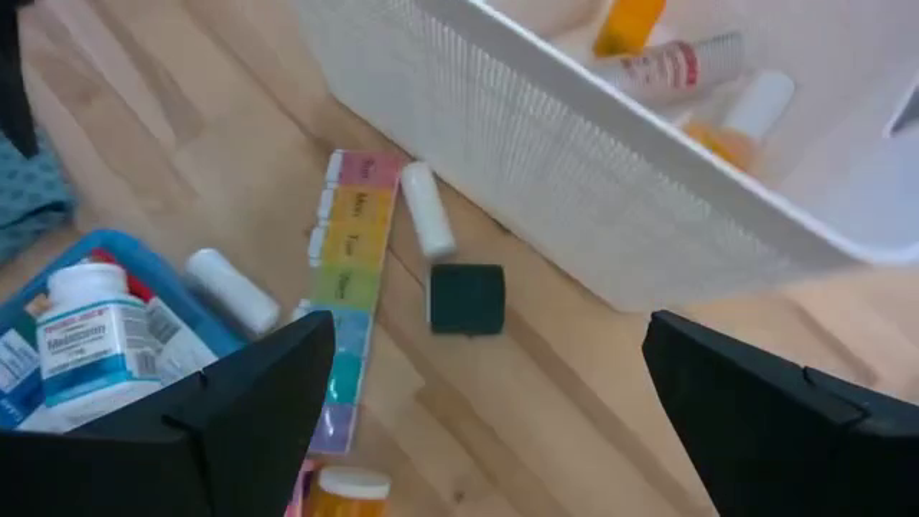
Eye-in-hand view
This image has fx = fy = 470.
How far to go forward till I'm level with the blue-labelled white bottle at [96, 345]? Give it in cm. 13.8 centimeters
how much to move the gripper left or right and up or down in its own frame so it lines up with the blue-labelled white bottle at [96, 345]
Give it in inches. 8.7 inches left, 3.4 inches down
